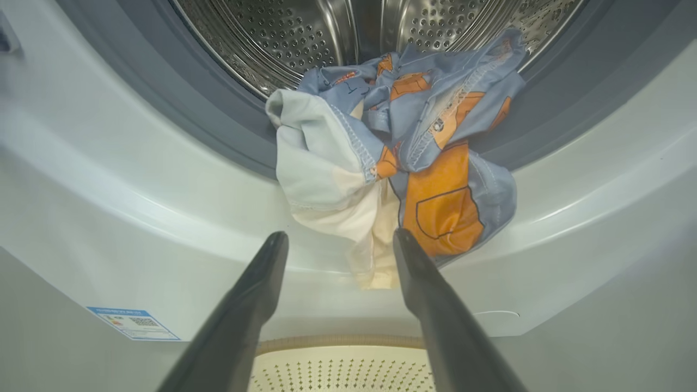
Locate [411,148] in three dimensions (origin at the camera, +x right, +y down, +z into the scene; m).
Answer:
(0.043, -0.027, 0.182)

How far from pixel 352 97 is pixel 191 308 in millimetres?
284

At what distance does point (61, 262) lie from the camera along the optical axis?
8.99 inches

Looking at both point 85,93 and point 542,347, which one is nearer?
point 85,93

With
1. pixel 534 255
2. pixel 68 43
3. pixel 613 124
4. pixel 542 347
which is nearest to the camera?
pixel 68 43

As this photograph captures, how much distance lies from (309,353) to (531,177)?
0.913 feet

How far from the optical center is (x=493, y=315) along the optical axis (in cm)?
35.3

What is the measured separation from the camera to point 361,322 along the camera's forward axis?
13.72 inches

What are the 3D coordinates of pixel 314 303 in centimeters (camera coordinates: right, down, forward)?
(-3.8, 13.0, 30.3)

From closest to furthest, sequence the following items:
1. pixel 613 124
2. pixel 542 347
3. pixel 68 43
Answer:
pixel 68 43, pixel 613 124, pixel 542 347

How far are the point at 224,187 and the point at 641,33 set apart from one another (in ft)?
0.918

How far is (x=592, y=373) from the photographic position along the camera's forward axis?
0.394 metres

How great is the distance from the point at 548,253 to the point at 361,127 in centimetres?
21.9

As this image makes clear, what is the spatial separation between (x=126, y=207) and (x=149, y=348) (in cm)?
32.5

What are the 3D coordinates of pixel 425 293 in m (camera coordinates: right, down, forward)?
(0.021, 0.029, 0.073)

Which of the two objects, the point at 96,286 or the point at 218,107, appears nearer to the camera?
the point at 218,107

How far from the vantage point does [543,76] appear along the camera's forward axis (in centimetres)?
19.8

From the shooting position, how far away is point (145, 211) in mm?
197

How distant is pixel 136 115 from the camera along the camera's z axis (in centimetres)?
16.0

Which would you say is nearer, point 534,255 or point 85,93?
point 85,93

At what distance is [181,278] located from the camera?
0.251m

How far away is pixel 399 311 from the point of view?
329 millimetres

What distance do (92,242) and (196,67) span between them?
16.7 cm
